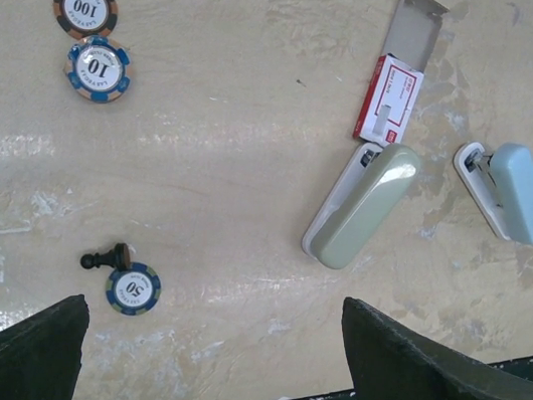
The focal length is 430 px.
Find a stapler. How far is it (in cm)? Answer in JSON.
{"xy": [499, 175], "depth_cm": 34.7}
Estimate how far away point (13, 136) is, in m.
0.282
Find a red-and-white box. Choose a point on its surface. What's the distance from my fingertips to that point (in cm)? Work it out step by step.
Where the fingertips would meet: pixel (214, 305), depth ≈ 14.8 cm
Red-and-white box: pixel (395, 81), depth ≈ 34.3 cm
Ahead = object depth - fingertip depth = 34.3 - 14.8 = 19.5 cm
Right of the fingertips ≈ 13.4 cm
Down from the fingertips ≈ -14.5 cm
Total distance = √(ahead² + right² + down²) = √(19.5² + 13.4² + (-14.5)²) = 27.7 cm
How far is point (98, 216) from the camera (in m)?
0.305
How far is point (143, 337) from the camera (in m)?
0.329
